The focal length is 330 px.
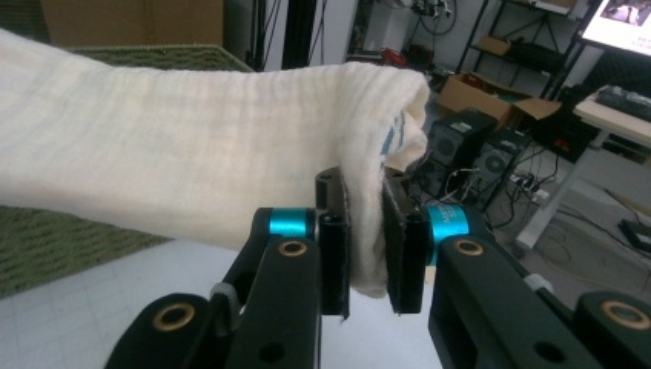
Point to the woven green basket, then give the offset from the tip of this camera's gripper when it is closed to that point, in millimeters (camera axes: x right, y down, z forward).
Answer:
(48, 248), offset (-240, 47, 164)

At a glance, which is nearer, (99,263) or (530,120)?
(99,263)

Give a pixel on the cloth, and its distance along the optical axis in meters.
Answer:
[191,171], 0.140 meters

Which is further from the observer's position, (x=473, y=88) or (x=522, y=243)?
(x=473, y=88)

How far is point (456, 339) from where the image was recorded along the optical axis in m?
0.065

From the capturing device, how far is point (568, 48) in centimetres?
223.9

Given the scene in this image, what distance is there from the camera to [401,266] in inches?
3.03

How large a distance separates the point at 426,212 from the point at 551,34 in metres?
3.277

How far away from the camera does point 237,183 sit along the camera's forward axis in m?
0.136

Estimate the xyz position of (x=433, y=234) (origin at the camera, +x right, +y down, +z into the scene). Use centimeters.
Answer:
(2.5, 1.2, 7.6)

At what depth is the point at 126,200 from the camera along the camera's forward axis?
136mm

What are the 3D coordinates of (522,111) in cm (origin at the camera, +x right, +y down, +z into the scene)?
(137.5, -50.3, 230.6)

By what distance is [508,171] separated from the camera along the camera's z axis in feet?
5.020

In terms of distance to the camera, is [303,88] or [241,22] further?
[241,22]

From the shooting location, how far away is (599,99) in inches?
46.85

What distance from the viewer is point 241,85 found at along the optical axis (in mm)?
150

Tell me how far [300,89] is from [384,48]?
3104mm

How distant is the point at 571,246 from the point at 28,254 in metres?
1.955

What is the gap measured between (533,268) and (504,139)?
1.964 feet
